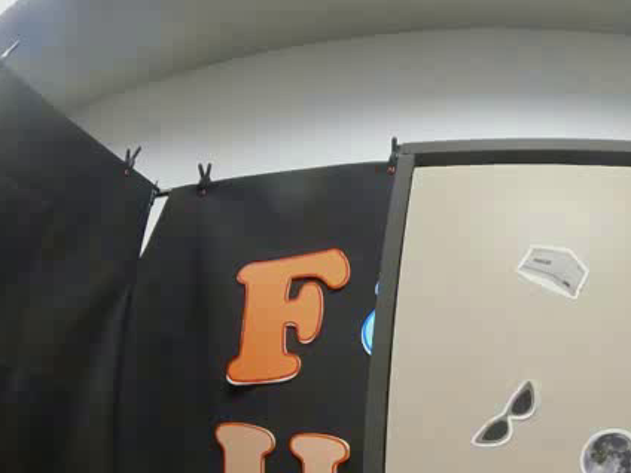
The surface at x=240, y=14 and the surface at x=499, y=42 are 3.7 ft apart.
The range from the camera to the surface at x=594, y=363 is 1.0 ft.
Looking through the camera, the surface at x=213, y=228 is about 4.2 ft away.
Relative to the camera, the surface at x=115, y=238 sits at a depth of 4.0 ft.
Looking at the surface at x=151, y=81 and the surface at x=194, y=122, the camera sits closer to the surface at x=194, y=122.
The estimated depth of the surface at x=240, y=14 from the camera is 6.6 ft.
